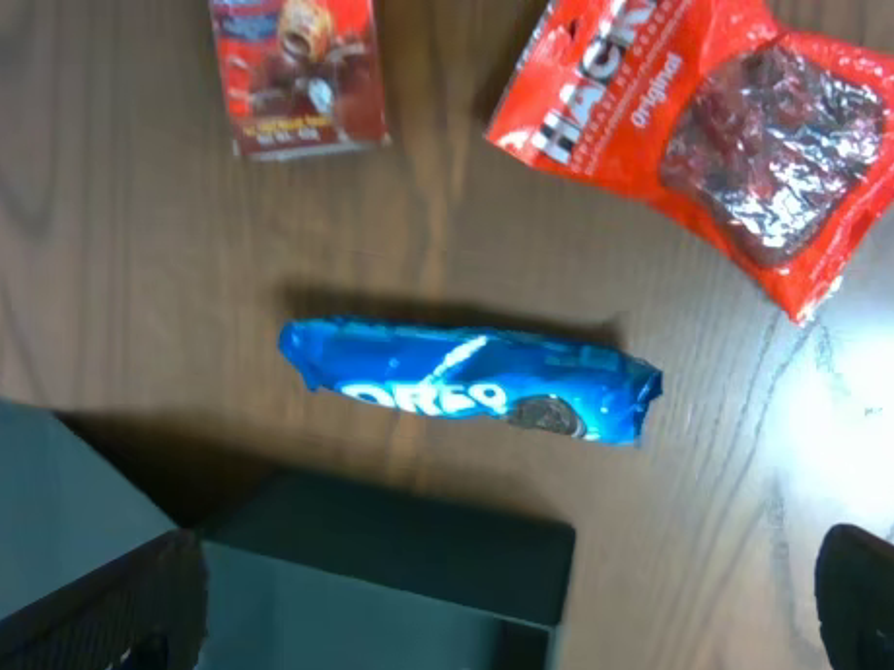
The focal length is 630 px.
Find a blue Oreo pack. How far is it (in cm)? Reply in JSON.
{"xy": [562, 387], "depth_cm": 28.3}
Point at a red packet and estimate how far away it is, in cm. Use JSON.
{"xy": [296, 45], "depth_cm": 26.5}
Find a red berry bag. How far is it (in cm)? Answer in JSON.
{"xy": [745, 123], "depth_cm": 24.8}
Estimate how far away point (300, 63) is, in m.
0.267
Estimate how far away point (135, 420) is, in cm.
39.0
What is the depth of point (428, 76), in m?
0.299
